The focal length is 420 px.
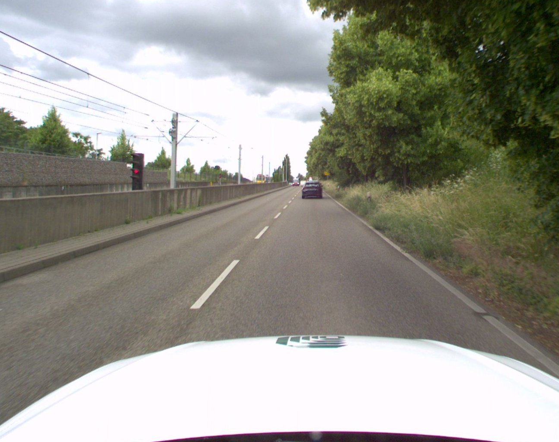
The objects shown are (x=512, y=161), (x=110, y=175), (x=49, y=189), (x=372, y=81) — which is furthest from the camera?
(x=110, y=175)

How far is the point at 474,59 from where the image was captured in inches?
207

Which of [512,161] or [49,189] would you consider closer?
[512,161]

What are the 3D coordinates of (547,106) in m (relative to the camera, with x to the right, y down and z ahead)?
(2.89, -1.20, 4.22)

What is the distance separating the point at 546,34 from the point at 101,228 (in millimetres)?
11423

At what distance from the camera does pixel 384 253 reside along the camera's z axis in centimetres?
882

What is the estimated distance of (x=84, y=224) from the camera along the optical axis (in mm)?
11257

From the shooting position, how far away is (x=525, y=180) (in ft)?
17.5

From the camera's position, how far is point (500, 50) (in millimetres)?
4294

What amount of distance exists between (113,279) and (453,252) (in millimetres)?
5851

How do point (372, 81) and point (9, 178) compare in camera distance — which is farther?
point (9, 178)

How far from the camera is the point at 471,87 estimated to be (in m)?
5.34

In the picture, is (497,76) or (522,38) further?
(497,76)

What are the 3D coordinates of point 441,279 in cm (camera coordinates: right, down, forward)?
(250, 87, 641)

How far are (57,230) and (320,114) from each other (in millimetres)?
12860

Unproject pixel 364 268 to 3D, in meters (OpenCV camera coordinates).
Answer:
(1.48, 0.78, 7.25)

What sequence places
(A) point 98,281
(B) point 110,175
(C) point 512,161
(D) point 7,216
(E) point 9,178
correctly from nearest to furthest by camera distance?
(C) point 512,161
(A) point 98,281
(D) point 7,216
(E) point 9,178
(B) point 110,175

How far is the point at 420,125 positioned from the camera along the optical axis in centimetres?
1845

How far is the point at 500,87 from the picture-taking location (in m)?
5.03

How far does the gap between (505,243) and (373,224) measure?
5.34m

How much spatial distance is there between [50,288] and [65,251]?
2.69 meters

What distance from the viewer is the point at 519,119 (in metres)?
4.60

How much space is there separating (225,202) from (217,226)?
12.1m
